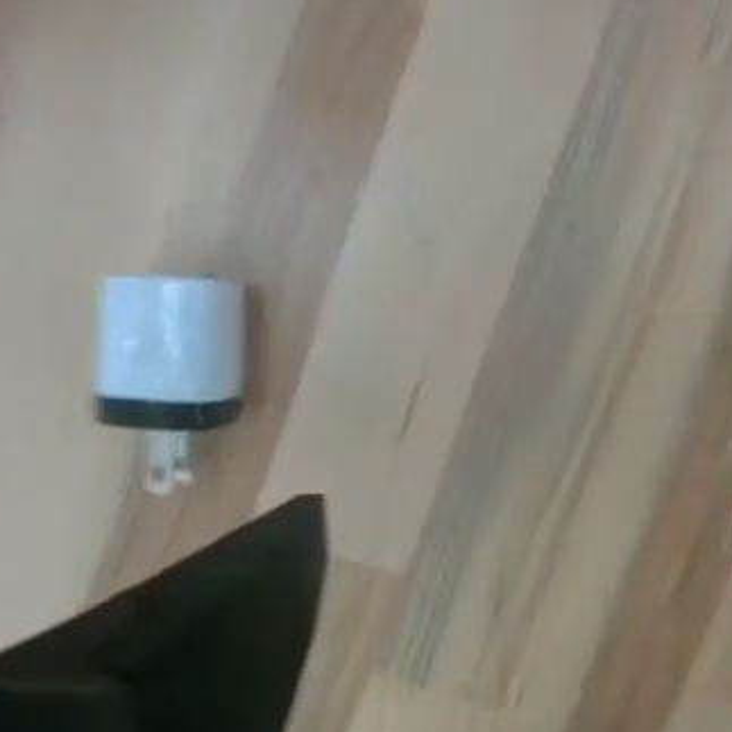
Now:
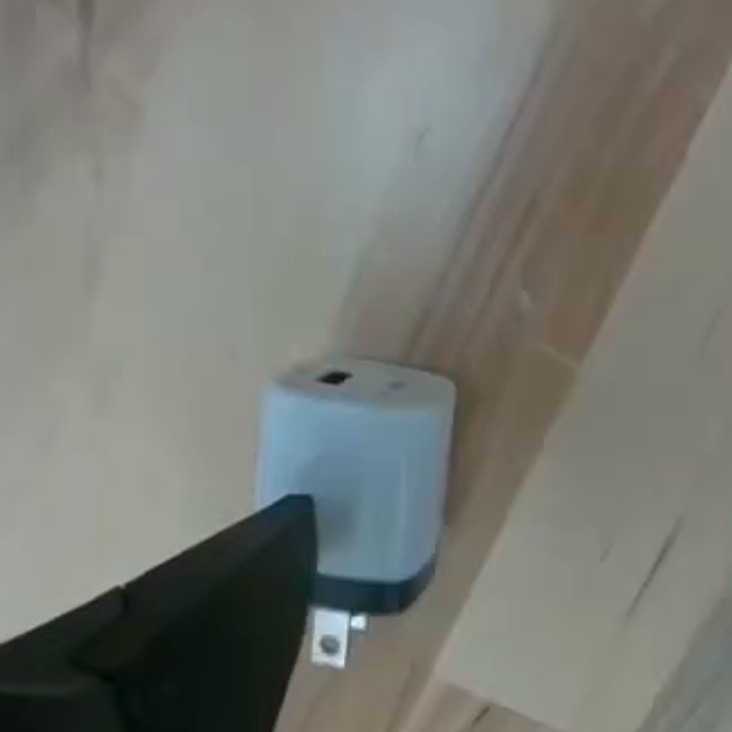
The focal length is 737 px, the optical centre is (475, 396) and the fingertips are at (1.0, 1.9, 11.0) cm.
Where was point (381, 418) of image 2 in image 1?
[184, 288]
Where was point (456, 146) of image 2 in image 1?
[239, 110]
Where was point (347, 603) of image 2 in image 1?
[166, 424]
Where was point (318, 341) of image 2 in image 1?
[139, 265]
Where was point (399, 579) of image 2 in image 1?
[205, 403]
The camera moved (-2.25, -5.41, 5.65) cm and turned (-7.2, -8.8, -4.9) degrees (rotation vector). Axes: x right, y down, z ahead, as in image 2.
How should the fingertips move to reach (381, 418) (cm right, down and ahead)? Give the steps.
Same point in image 1: (184, 288)
Lens distortion: small
With the camera's turn undone = (184, 288) rotated by (7.2, 8.8, 4.9) degrees = (316, 179)
Parallax in y = 179 - 418 = -239 px
Pixels from centre = 179 - 396 = -217 px
Depth = (focal length * move down - pixels from centre * move ahead) / parallax = (737 * (-5.41) - (-217) * 5.65) / (-239) = (-3987.17 - (-1226.05)) / (-239) = -2761.12 / (-239) = 11.6 cm
Right of the camera = (x - centre x) * depth / focal length = (381 - 475) * 11.6 / 737 = -1.5 cm
Down from the camera = (y - centre y) * depth / focal length = (418 - 396) * 11.6 / 737 = 0.3 cm
Offset = (right, down, depth) - fingertips = (-1.5, 0.3, 11.6) - (1.0, 1.9, 11.0) = (-2.5, -1.6, 0.6) cm
Between the fingers? maybe
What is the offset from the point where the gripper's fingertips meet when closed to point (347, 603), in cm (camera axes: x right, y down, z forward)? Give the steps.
Same point in image 1: (166, 424)
Lens distortion: small
With the camera's turn undone = (166, 424) rotated by (7.2, 8.8, 4.9) degrees = (293, 311)
Parallax in y = 311 - 603 = -292 px
Pixels from centre = 311 - 396 = -85 px
Depth = (focal length * move down - pixels from centre * move ahead) / parallax = (737 * (-5.41) - (-85) * 5.65) / (-292) = (-3987.17 - (-480.25)) / (-292) = -3506.92 / (-292) = 12.0 cm
Right of the camera = (x - centre x) * depth / focal length = (347 - 475) * 12.0 / 737 = -2.1 cm
Down from the camera = (y - centre y) * depth / focal length = (603 - 396) * 12.0 / 737 = 3.4 cm
Offset = (right, down, depth) - fingertips = (-2.1, 3.4, 12.0) - (1.0, 1.9, 11.0) = (-3.1, 1.5, 1.0) cm
Between the fingers? maybe
